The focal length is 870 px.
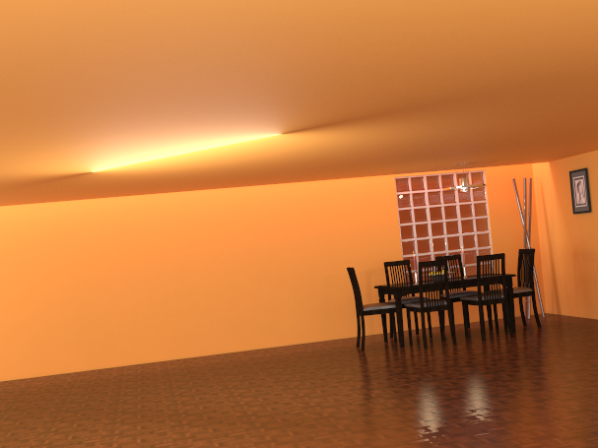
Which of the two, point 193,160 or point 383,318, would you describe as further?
point 383,318

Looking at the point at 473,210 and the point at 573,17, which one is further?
the point at 473,210

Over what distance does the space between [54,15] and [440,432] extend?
10.0 ft

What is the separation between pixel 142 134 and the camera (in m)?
4.65

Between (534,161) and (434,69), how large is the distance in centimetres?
613

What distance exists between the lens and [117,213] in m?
9.16

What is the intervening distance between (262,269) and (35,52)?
266 inches

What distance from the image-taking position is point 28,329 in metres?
8.96

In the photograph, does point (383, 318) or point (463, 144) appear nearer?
point (463, 144)

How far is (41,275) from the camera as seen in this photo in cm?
901

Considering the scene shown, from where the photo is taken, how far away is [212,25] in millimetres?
2581

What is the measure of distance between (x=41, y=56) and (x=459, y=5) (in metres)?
1.29

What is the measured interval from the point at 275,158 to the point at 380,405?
202 cm

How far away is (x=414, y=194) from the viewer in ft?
32.0

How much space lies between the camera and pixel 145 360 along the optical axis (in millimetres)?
9145

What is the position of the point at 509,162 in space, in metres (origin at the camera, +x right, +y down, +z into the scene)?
(2.23, -0.65, 9.15)

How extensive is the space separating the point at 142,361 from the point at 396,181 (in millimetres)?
3364

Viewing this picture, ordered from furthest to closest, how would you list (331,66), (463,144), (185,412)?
(463,144), (185,412), (331,66)

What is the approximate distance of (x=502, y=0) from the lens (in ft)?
8.44

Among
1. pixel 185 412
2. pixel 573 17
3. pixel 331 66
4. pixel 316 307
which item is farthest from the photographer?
pixel 316 307

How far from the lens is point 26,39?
2.57 metres

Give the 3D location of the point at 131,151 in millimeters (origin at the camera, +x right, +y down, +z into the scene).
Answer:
(-993, -432, 5300)

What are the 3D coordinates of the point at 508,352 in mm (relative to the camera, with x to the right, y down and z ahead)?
(1740, 1070, 7123)
